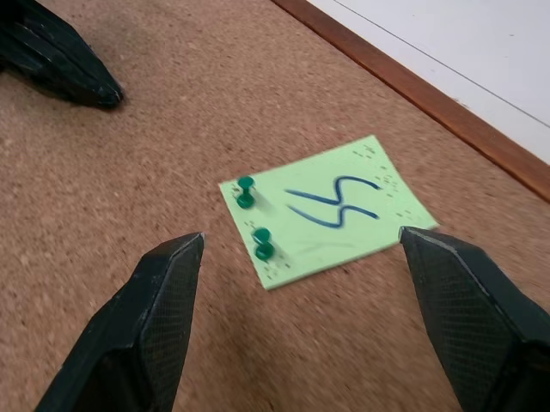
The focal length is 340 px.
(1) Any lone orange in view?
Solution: nope
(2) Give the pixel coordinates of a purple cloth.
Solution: The camera can't see the purple cloth from here.
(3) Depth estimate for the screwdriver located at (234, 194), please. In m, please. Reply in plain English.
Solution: I don't see a screwdriver.
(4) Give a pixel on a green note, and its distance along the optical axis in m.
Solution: (331, 207), 0.143 m
